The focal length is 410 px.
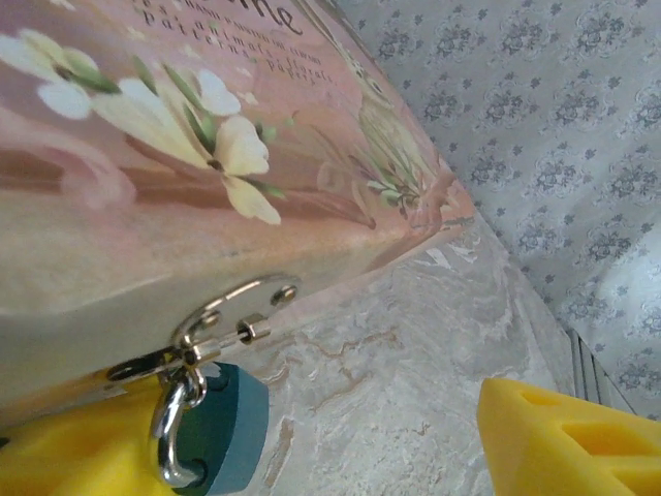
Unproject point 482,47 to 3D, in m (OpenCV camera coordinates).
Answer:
(0.199, -0.273, 0.544)

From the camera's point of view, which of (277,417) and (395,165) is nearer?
(395,165)

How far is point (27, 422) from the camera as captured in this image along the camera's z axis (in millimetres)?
67

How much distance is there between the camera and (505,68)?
1.763 ft

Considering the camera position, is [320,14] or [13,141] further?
[320,14]

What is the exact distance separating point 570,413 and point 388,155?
70 millimetres

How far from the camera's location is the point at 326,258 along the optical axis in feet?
0.23

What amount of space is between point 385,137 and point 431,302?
0.631 ft

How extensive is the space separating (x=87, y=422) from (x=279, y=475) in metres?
0.08

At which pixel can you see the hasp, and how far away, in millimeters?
[232, 305], 60 millimeters

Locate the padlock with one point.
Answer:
(235,429)

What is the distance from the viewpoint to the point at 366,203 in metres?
0.08

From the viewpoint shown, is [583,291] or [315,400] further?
[583,291]

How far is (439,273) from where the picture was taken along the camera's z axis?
0.32 meters

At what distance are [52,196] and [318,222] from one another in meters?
0.04

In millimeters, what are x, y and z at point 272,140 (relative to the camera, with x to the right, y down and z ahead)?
(-11, -19, 72)

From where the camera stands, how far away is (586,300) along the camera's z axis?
0.56 m

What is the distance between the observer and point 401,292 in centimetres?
26.1

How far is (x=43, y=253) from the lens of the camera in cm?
3.4

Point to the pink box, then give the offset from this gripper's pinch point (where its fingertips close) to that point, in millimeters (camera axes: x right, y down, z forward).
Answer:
[156,207], offset (-22, -40, -47)
